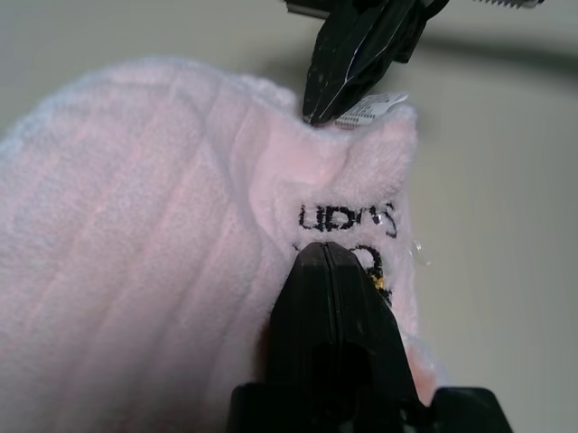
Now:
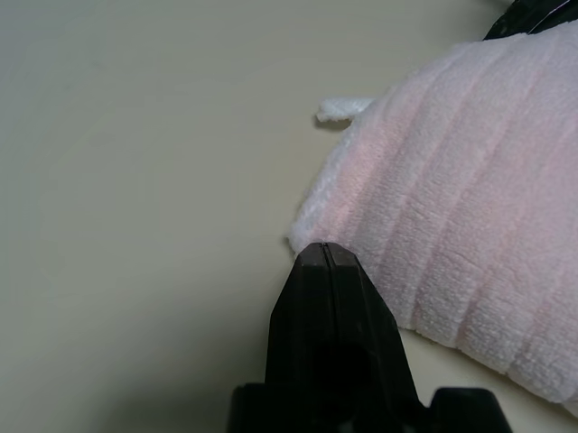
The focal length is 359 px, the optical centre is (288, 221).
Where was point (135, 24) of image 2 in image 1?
out of view
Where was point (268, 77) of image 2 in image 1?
out of view
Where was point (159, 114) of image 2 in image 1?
out of view
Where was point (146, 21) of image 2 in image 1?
out of view
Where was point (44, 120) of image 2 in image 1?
out of view
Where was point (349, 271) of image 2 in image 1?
on the gripper
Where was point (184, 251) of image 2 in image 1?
out of view
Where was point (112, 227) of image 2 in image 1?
out of view
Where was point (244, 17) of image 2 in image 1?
out of view
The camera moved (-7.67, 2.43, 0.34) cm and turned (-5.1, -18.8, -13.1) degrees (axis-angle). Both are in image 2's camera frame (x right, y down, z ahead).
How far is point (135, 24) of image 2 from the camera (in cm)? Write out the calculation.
Same point in image 1: out of view, so can't triangulate
Estimated depth ≈ 24.6 cm
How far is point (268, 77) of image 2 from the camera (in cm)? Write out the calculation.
Same point in image 1: out of view, so can't triangulate
Estimated depth ≈ 20.1 cm
